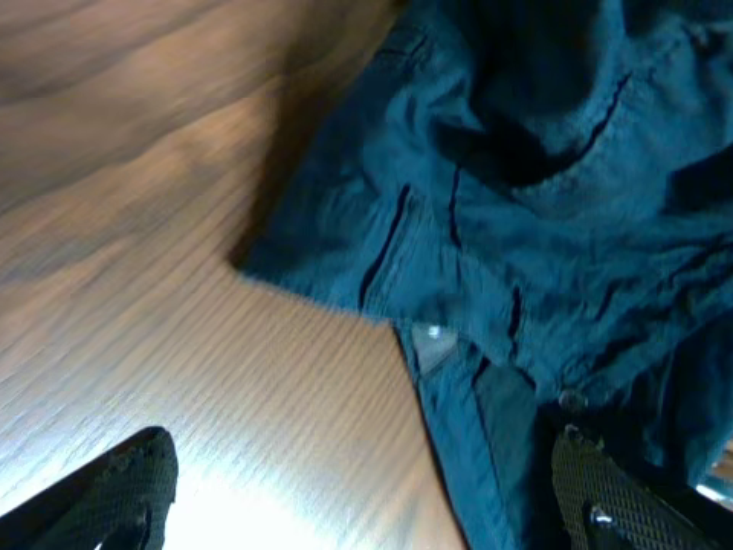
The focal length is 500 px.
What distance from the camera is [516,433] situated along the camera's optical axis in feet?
0.999

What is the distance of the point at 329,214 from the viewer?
183 mm

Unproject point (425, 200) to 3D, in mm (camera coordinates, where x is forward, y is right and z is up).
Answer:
(211, 25, 32)

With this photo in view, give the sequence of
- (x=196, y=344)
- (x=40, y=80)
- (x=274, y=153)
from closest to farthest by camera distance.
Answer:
(x=40, y=80)
(x=196, y=344)
(x=274, y=153)

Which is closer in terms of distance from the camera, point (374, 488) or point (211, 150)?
point (211, 150)

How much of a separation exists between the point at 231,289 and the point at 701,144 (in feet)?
0.661

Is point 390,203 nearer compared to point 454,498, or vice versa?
point 390,203

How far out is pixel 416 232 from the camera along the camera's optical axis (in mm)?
203

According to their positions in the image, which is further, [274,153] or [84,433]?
[274,153]

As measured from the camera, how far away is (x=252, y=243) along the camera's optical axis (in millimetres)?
188

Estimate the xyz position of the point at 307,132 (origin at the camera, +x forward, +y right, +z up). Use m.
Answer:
(0.210, -0.025, 0.060)

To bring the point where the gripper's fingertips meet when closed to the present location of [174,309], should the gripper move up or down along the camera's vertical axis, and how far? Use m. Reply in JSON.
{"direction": "up", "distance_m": 0.022}

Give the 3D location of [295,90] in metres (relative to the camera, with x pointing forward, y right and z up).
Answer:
(0.206, -0.030, 0.077)

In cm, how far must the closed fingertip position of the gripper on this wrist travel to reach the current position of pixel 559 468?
3.8

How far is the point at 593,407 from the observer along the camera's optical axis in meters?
0.325

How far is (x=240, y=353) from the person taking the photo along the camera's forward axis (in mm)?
183

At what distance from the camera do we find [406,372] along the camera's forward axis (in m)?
0.249

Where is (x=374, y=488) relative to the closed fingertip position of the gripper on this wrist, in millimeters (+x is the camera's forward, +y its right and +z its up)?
(134, 5, -65)

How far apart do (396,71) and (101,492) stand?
6.72 inches

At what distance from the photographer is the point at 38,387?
138 millimetres

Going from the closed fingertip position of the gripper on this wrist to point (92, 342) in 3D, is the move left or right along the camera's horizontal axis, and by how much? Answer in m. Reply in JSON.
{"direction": "left", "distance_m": 0.082}

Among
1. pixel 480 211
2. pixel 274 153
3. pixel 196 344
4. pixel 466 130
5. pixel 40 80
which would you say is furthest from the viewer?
pixel 480 211

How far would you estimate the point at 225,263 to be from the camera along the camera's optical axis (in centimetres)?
18.1

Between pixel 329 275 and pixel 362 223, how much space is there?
23 mm

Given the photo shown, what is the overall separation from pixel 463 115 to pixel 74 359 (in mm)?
173

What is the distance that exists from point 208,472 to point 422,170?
142 millimetres

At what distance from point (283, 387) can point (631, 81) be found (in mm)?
176
